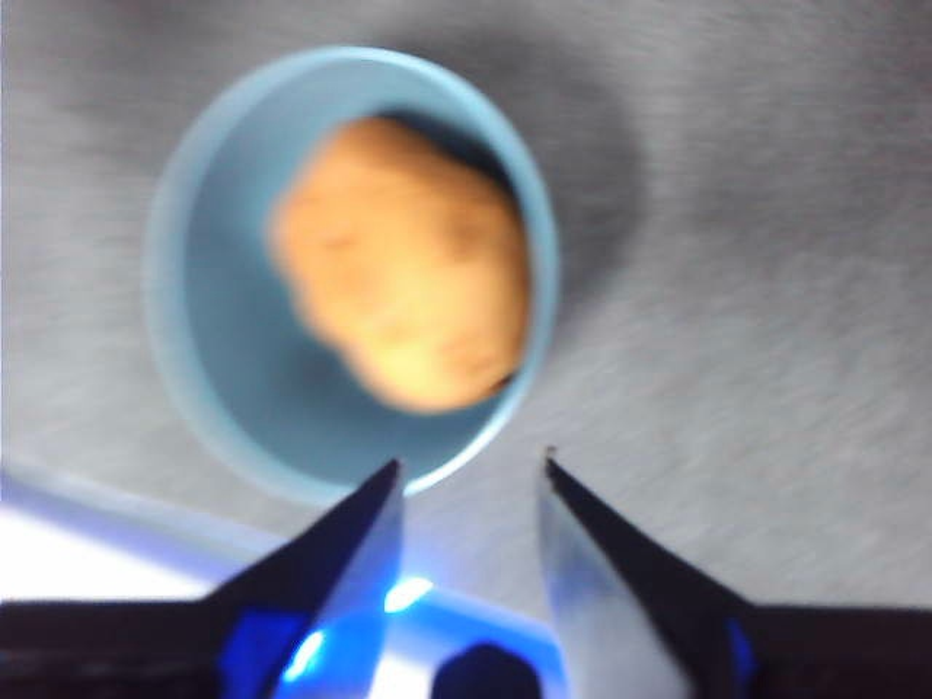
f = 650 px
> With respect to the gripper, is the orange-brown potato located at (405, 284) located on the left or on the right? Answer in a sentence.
To line up with the orange-brown potato located at (405, 284), the gripper must shift left.
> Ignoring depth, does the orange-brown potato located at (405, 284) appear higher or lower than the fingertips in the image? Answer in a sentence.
The orange-brown potato located at (405, 284) is higher in the image.
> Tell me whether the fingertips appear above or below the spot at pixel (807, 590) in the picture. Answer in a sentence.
The fingertips appear above the spot at pixel (807, 590) in the picture.
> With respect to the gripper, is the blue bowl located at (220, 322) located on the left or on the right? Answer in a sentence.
To line up with the blue bowl located at (220, 322), the gripper must shift left.
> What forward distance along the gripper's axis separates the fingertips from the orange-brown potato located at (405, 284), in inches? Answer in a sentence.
The forward offset of the orange-brown potato located at (405, 284) from the gripper's fingertips along the gripper's axis is 2.1 inches.
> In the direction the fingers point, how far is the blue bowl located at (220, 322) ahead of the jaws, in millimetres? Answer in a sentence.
The along-axis distance from the fingertips to the blue bowl located at (220, 322) works out to 88 millimetres.
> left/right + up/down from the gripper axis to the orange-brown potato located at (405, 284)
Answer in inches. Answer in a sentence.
The sideways and vertical offset from the gripper's axis to the orange-brown potato located at (405, 284) is 0.8 inches to the left and 1.0 inches up.
